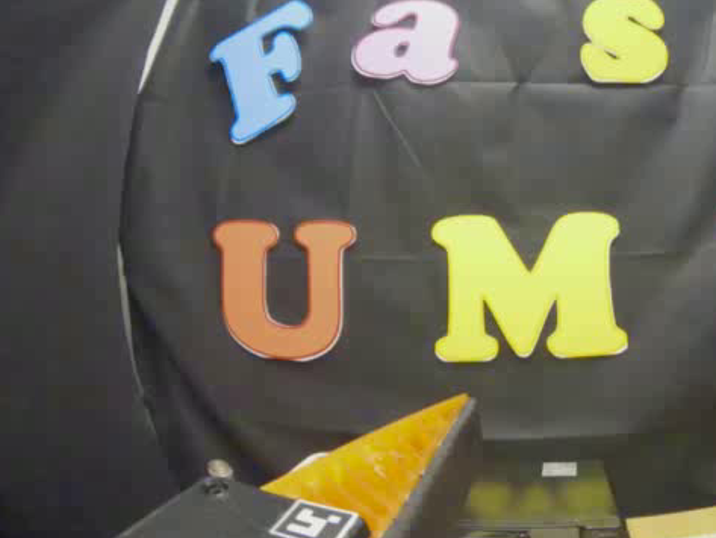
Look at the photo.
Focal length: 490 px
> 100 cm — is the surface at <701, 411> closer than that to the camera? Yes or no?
Yes
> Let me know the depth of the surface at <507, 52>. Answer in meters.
0.879 m
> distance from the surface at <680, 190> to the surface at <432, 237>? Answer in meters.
0.487 m
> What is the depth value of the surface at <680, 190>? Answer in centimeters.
74.3 cm
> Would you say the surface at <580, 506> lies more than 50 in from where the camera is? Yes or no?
No
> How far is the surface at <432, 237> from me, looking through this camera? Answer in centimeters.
91.4 cm
